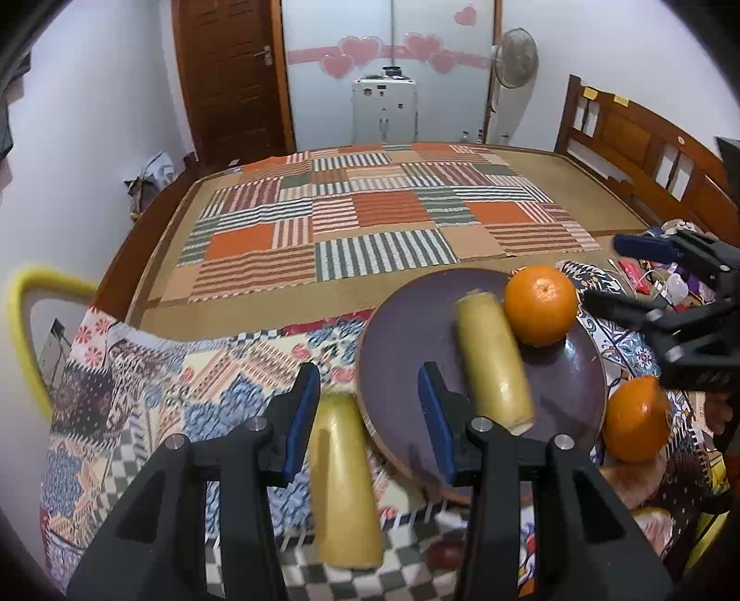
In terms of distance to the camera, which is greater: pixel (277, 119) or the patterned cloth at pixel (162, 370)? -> Pixel (277, 119) is further away.
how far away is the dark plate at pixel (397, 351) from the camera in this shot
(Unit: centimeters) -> Around 19.8 cm.
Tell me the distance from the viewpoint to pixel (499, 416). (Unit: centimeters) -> It's roughly 13.9 cm from the lens.
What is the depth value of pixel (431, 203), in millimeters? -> 724 mm from the camera.
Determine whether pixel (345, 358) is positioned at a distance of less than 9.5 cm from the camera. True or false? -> False
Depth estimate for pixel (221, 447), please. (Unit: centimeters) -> 6.8 cm.
